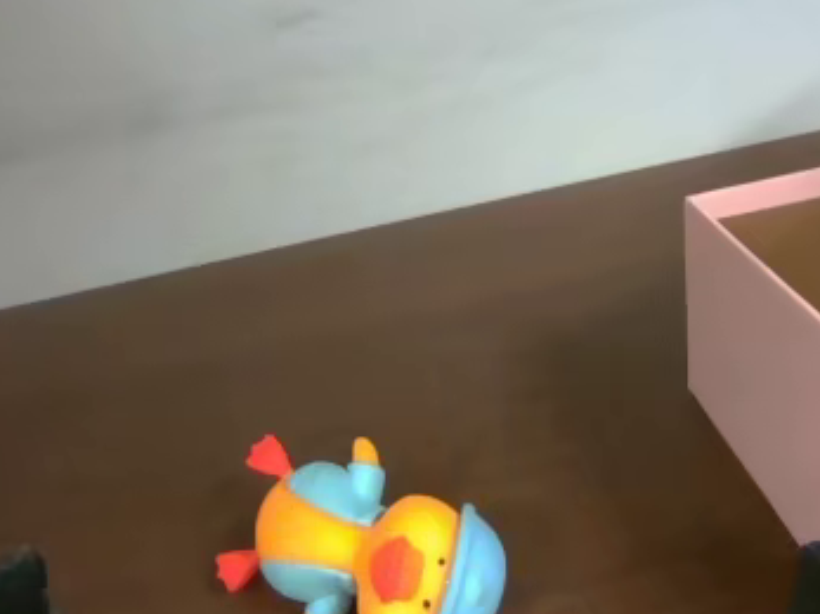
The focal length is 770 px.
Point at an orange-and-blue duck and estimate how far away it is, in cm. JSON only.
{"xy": [405, 560], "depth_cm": 26.9}
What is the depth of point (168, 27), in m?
0.54
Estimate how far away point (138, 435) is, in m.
0.44
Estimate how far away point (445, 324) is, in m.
0.47
